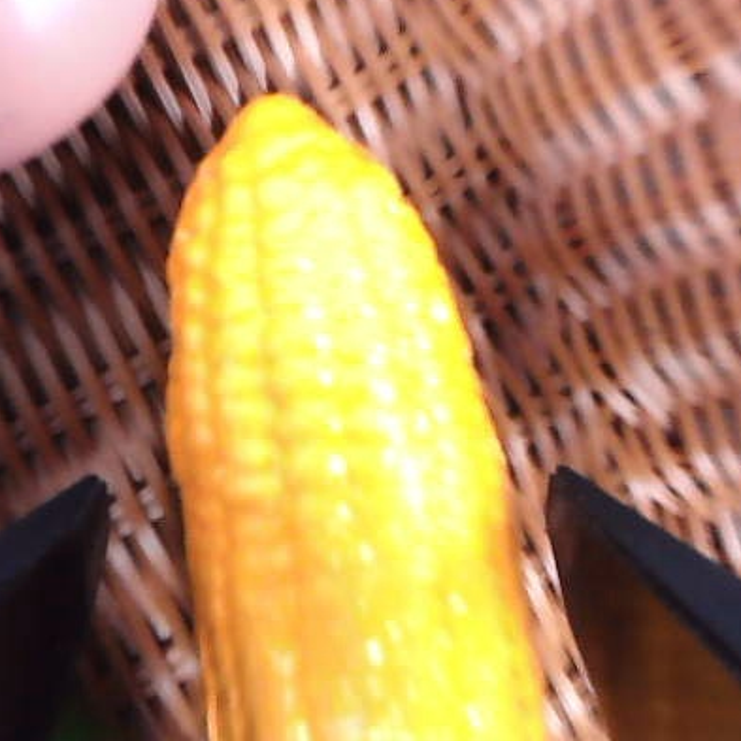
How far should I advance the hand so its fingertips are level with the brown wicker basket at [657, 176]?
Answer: Roughly 2.5 cm
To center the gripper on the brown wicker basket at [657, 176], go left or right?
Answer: Right
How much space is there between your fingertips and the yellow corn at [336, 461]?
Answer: Roughly 2.1 cm
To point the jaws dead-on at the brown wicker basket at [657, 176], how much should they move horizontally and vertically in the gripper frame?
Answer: Right 4.9 cm, then up 4.1 cm
